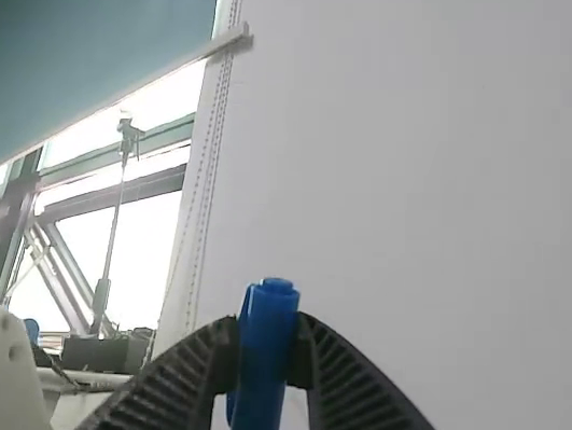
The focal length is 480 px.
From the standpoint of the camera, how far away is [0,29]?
1703mm

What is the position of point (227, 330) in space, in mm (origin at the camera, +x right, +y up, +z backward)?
(-14, -29, -120)

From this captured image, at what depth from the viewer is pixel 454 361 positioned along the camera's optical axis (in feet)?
1.373

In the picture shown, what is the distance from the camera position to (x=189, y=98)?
3.672 feet

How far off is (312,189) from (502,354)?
0.946ft

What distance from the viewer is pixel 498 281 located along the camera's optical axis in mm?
420

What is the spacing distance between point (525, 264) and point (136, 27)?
967 millimetres

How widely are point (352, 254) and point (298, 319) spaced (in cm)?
40.5

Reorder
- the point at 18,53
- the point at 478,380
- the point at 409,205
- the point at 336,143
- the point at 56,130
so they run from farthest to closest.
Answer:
the point at 18,53
the point at 56,130
the point at 336,143
the point at 409,205
the point at 478,380

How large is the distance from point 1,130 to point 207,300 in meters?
1.084

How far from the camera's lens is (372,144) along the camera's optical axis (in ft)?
1.864

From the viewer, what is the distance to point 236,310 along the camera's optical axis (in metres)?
0.602

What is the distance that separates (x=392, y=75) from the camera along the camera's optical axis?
1.926ft

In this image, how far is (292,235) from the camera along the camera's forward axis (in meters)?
0.589

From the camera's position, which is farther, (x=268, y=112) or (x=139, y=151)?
(x=139, y=151)

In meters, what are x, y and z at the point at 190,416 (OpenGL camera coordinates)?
(-0.018, -0.037, -0.089)

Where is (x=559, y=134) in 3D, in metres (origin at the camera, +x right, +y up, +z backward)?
(0.248, 0.073, -0.440)

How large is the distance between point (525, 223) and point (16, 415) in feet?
1.343

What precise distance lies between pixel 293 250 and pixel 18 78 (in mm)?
1242

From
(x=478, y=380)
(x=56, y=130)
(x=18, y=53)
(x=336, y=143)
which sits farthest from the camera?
(x=18, y=53)

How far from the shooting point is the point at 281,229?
0.605 metres

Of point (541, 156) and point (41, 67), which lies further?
point (41, 67)

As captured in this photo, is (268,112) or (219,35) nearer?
(268,112)
